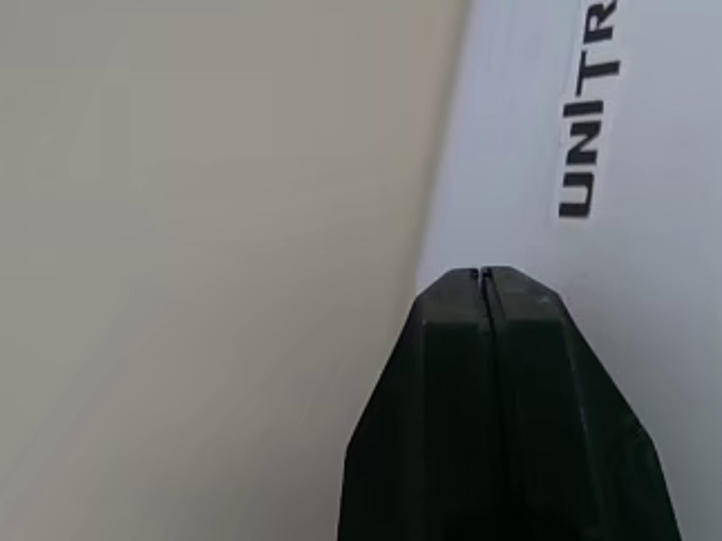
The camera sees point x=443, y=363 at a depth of 8.9 centimeters.
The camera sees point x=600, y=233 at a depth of 13.1 centimeters.
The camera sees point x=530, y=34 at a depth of 15.0 centimeters.
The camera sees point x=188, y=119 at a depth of 16.5 centimeters.
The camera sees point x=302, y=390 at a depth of 16.0 centimeters.
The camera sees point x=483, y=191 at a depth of 14.6 centimeters.
